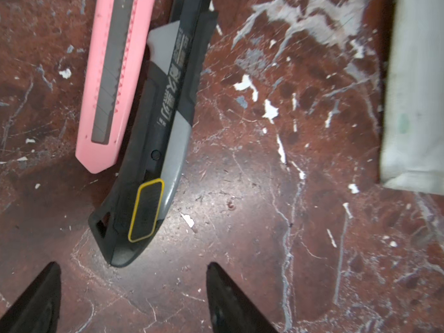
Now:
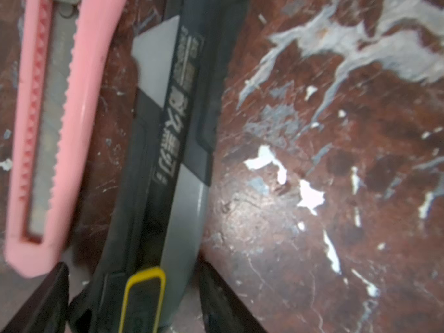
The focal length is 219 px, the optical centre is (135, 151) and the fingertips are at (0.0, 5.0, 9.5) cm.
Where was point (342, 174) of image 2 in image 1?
[287, 97]
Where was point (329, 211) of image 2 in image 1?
[280, 121]
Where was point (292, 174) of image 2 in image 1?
[261, 95]
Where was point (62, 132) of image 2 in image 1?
[126, 55]
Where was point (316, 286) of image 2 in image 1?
[271, 173]
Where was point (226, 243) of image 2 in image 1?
[220, 142]
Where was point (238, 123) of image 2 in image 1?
[231, 58]
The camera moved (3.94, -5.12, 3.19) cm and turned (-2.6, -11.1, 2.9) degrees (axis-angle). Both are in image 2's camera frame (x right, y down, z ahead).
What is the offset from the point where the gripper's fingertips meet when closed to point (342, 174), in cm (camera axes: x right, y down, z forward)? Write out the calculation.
In image 1: (287, 97)
Lens distortion: small
Without the rotation = (287, 97) rotated by (2.6, 11.1, -2.9) degrees = (360, 65)
Parallax in y = 65 − 174 = -109 px
Pixels from centre = 65 − 151 = -86 px
Depth = (focal length × move down − pixels from centre × move ahead) / parallax = (219 × (-5.12) − (-86) × 3.19) / (-109) = (-1121.28 − (-274.34)) / (-109) = -846.94 / (-109) = 7.8 cm
Right of the camera = (x − centre x) × depth / focal length = (342 − 135) × 7.8 / 219 = 7.4 cm
Down from the camera = (y − centre y) × depth / focal length = (174 − 151) × 7.8 / 219 = 0.8 cm
From the fingertips = (right, down, depth) − fingertips = (7.4, 0.8, 7.8) − (0.0, 5.0, 9.5) = (7.4, -4.2, -1.7) cm
Is that point where the fingertips would close? no
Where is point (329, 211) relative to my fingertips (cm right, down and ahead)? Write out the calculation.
In image 1: (280, 121)
Lens distortion: small
Without the rotation = (280, 121) rotated by (2.6, 11.1, -2.9) degrees = (350, 95)
Parallax in y = 95 − 211 = -116 px
Pixels from centre = 95 − 151 = -56 px
Depth = (focal length × move down − pixels from centre × move ahead) / parallax = (219 × (-5.12) − (-56) × 3.19) / (-116) = (-1121.28 − (-178.64)) / (-116) = -942.64 / (-116) = 8.1 cm
Right of the camera = (x − centre x) × depth / focal length = (329 − 135) × 8.1 / 219 = 7.2 cm
Down from the camera = (y − centre y) × depth / focal length = (211 − 151) × 8.1 / 219 = 2.2 cm
From the fingertips = (right, down, depth) − fingertips = (7.2, 2.2, 8.1) − (0.0, 5.0, 9.5) = (7.2, -2.8, -1.4) cm
Is that point where the fingertips would close? no
